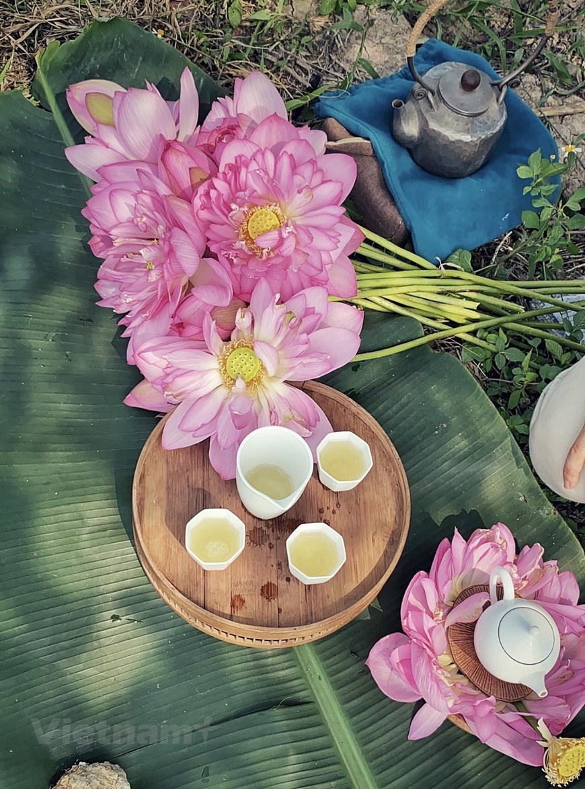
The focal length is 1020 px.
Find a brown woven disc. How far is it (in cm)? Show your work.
Position in the image: (471, 658)
Edges: (454, 601), (499, 701)
Size in the image = sqrt((499 - 454)**2 + (701 - 601)**2) = 110 px
True size ~ 11.3 cm
Depth = focal length * true size / size in the image = 1020 * 11.3 / 110 = 104.8 cm
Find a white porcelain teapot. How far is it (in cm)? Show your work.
Position in the image: (516, 637)
Edges: (493, 570), (542, 697)
Size in the image = sqrt((542 - 493)**2 + (697 - 570)**2) = 136 px
True size ~ 13.3 cm
Depth = focal length * true size / size in the image = 1020 * 13.3 / 136 = 99.8 cm
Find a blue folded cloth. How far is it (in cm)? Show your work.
Position in the image: (436, 195)
Edges: (355, 86), (516, 226)
Size in the image = sqrt((516 - 355)**2 + (226 - 86)**2) = 213 px
True size ~ 29.5 cm
Depth = focal length * true size / size in the image = 1020 * 29.5 / 213 = 141.3 cm
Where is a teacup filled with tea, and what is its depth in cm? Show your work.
Position in the image: (315, 552)
Edges: (313, 583), (317, 523)
Size in the image = sqrt((317 - 313)**2 + (583 - 523)**2) = 60 px
True size ~ 6.3 cm
Depth = focal length * true size / size in the image = 1020 * 6.3 / 60 = 107.1 cm
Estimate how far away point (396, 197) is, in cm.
136.9
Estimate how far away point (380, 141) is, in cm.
136.5
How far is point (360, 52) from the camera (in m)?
1.534
